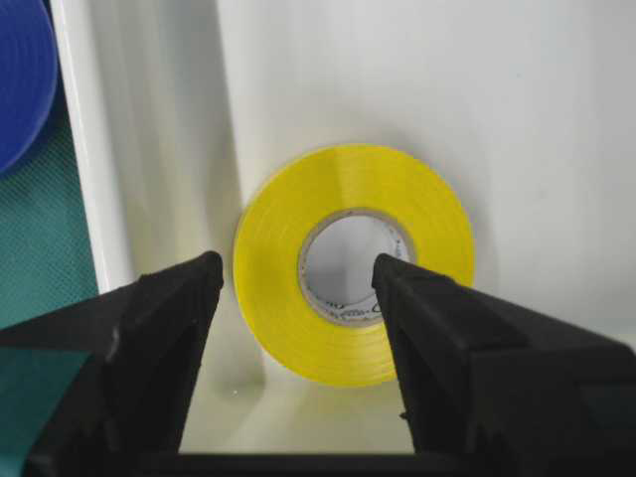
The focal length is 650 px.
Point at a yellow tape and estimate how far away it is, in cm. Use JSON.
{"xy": [353, 179], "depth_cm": 19.2}
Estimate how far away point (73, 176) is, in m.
0.20
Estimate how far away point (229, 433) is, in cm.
19.8
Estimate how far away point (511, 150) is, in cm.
21.7
